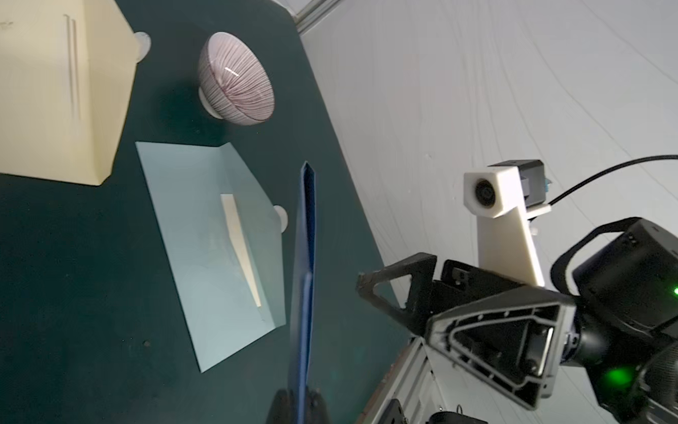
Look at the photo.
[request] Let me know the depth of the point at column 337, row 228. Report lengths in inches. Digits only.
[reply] 27.0
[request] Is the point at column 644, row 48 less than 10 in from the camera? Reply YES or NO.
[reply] NO
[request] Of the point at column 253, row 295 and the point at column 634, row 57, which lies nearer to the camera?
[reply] point at column 253, row 295
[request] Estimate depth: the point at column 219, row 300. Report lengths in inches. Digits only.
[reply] 15.9
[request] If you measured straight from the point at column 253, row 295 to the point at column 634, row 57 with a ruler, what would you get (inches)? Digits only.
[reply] 27.5
